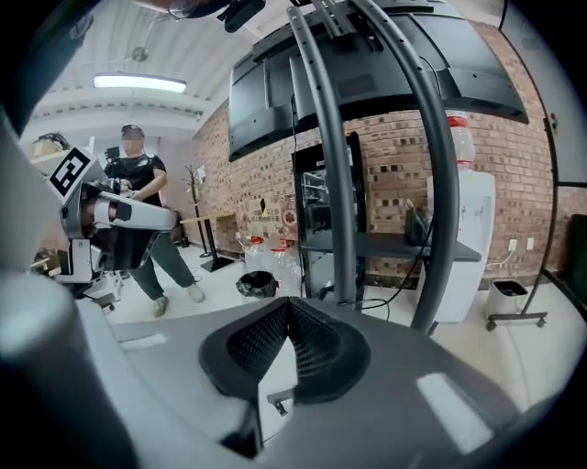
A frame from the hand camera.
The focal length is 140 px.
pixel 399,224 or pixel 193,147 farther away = Pixel 193,147.
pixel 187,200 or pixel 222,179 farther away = Pixel 187,200.
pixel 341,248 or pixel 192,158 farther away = Pixel 192,158.
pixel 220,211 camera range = 189 cm.
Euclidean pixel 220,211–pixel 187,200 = 138 cm.
